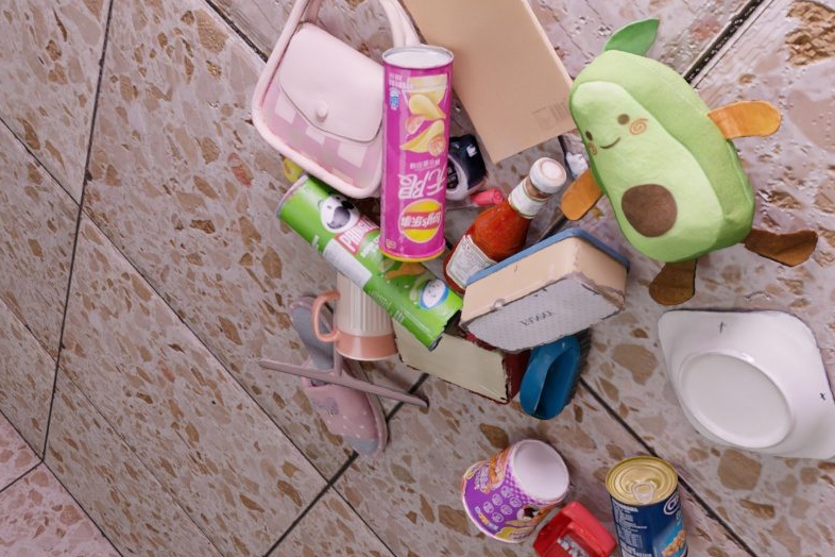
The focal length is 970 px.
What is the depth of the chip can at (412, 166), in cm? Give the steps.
Opposite edges: (418, 44), (415, 262)
Actual span parallel to the image plane ~ 22.0 cm
Span in the image = sqrt((418 - 415)**2 + (262 - 44)**2) = 218 px
Distance = focal length * actual span / span in the image = 970 * 22.0 / 218 = 97.9 cm
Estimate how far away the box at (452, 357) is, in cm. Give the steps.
Opposite edges: (395, 341), (523, 374)
Actual span parallel to the image plane ~ 15.6 cm
Span in the image = sqrt((523 - 395)**2 + (374 - 341)**2) = 132 px
Distance = focal length * actual span / span in the image = 970 * 15.6 / 132 = 114.6 cm
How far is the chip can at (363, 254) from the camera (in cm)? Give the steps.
Opposite edges: (288, 189), (448, 325)
Actual span parallel to the image plane ~ 23.6 cm
Span in the image = sqrt((448 - 288)**2 + (325 - 189)**2) = 210 px
Distance = focal length * actual span / span in the image = 970 * 23.6 / 210 = 109.0 cm
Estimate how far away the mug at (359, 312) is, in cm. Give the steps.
Opposite edges: (319, 295), (392, 356)
Actual span parallel to the image plane ~ 11.8 cm
Span in the image = sqrt((392 - 319)**2 + (356 - 295)**2) = 95 px
Distance = focal length * actual span / span in the image = 970 * 11.8 / 95 = 120.5 cm
